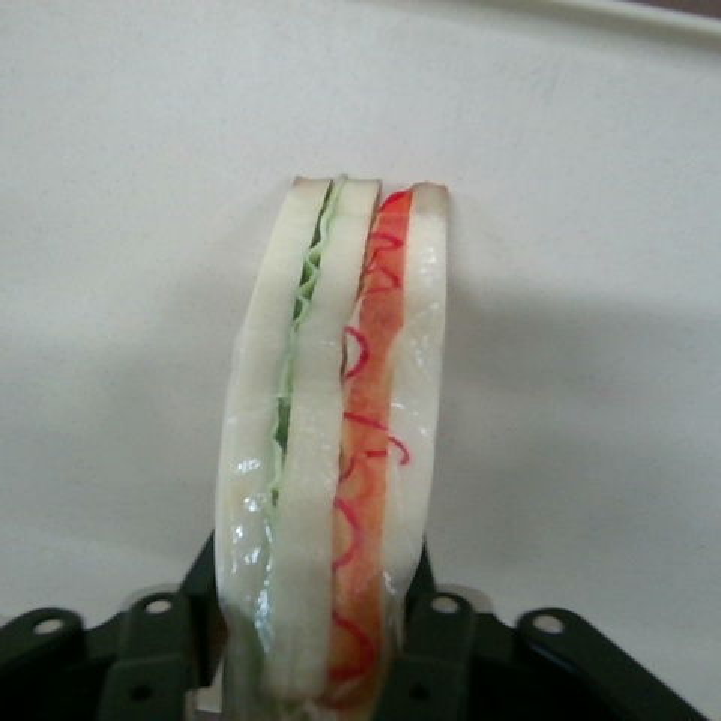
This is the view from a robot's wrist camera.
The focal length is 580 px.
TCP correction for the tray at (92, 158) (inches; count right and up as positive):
(-2.9, +4.5)
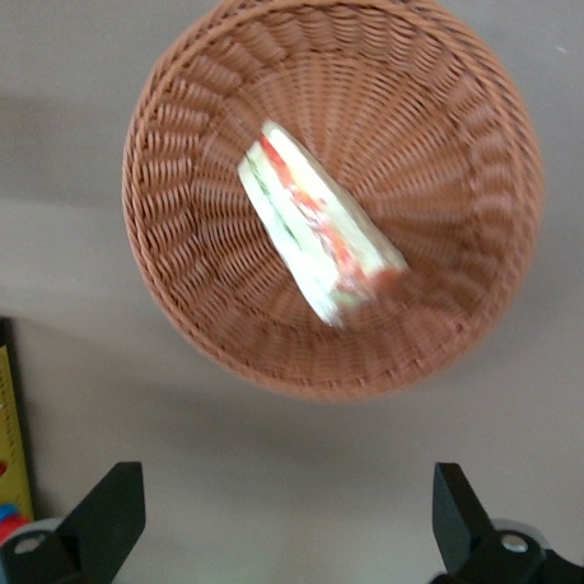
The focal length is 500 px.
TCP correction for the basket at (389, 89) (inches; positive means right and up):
(+2.2, +7.0)
